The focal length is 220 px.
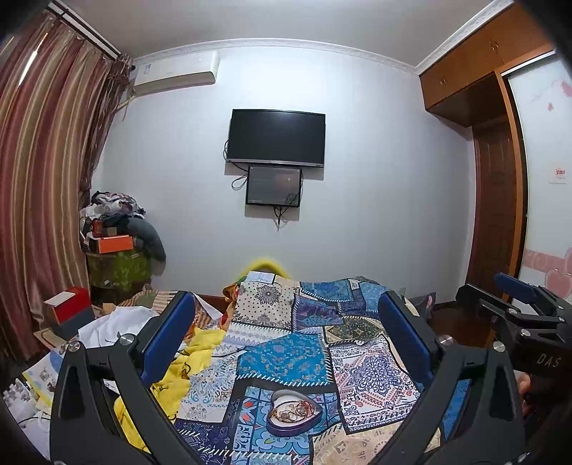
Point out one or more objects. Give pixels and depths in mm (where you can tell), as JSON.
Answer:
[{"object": "bed", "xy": [375, 387], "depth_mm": 327}, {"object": "patchwork quilt", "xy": [303, 350], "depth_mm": 519}, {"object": "wardrobe", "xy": [475, 71]}]

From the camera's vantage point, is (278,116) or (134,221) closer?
(134,221)

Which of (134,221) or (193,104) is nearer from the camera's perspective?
(134,221)

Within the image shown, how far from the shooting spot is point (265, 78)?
1539 mm

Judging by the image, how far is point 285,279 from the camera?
3.459 feet

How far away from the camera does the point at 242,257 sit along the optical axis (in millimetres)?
1691

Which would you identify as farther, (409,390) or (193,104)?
(193,104)

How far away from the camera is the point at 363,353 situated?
476mm

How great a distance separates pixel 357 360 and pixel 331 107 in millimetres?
1771

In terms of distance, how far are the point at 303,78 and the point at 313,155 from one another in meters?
0.746

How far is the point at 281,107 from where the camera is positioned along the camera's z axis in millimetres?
1577

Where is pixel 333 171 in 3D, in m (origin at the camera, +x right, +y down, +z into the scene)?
(0.366, -0.463, 1.651)

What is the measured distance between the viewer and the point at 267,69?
152.8cm

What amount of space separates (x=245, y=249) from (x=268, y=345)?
3.970 feet

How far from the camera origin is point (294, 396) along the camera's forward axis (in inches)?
13.18

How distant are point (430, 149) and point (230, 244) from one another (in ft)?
6.613

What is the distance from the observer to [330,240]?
1.708m

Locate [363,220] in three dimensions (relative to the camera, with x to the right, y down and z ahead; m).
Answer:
(0.620, -0.086, 1.701)
